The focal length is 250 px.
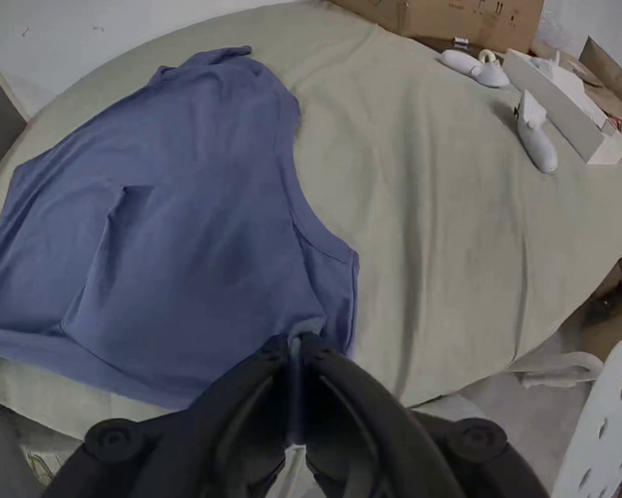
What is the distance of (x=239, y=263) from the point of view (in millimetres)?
173

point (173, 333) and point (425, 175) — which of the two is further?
point (425, 175)

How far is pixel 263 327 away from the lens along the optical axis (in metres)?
0.156

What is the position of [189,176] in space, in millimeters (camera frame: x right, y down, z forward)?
(-117, -70, 216)

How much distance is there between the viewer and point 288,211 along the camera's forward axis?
19.5cm

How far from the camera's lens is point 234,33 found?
45.2cm

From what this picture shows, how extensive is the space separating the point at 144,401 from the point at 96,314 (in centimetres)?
8.3

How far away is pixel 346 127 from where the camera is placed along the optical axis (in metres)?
0.243

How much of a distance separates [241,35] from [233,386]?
678 mm

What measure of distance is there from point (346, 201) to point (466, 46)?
63.8 cm

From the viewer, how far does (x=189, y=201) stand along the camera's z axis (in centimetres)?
19.9

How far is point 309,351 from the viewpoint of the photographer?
0.093 metres

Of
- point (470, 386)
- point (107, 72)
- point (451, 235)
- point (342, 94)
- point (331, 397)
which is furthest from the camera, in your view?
point (107, 72)

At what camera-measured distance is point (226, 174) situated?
0.214m

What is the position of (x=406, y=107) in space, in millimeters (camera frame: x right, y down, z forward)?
(120, -171, 261)

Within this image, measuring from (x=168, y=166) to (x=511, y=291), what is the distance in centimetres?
34.3

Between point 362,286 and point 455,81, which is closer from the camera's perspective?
point 362,286

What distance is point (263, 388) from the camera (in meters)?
0.073

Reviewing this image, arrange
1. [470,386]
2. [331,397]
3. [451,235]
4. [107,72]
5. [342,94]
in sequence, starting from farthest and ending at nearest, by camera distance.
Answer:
[107,72] → [342,94] → [451,235] → [470,386] → [331,397]

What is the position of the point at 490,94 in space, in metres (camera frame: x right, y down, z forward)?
(0.303, -0.246, 0.293)

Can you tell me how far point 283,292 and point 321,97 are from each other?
24.3cm

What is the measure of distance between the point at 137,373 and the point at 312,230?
170 millimetres

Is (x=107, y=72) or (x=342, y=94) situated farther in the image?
(x=107, y=72)
